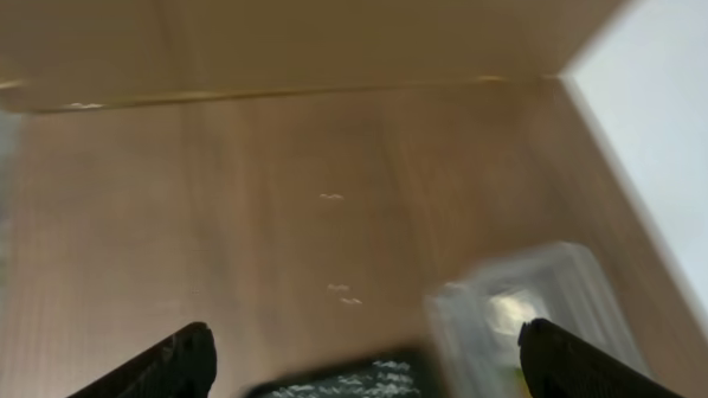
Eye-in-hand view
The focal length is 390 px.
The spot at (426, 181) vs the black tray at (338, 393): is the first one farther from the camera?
Yes.
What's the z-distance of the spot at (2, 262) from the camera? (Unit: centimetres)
Around 38.6 cm.
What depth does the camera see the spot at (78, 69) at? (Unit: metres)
I'd estimate 0.428 m.
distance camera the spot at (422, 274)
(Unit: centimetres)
I'd estimate 45.0 cm.
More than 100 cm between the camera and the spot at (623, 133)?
No.
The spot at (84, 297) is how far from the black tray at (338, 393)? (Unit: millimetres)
That's roughly 268 mm.
